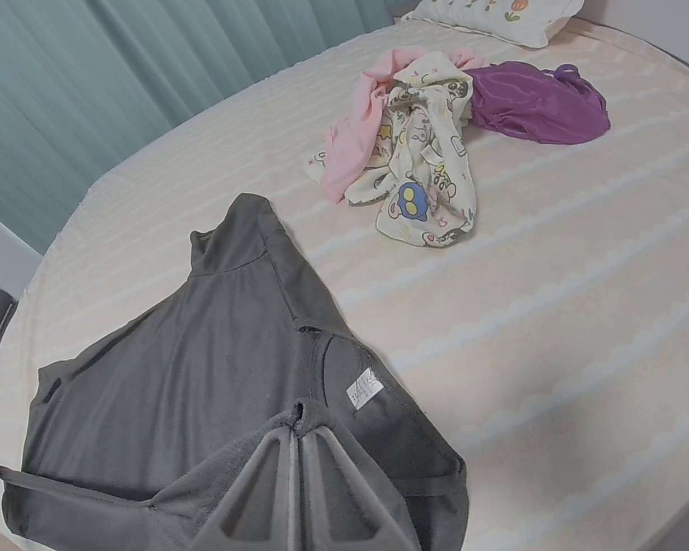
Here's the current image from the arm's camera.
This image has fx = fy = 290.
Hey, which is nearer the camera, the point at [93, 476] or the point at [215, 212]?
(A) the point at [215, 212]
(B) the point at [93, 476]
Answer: B
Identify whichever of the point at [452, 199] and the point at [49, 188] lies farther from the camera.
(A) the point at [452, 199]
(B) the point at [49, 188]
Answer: B
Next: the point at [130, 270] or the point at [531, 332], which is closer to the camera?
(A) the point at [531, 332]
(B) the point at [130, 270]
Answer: A
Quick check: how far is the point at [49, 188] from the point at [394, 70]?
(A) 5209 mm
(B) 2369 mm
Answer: B
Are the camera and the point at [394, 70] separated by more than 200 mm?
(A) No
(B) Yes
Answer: B
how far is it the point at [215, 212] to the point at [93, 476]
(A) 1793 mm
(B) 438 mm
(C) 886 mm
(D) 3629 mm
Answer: B
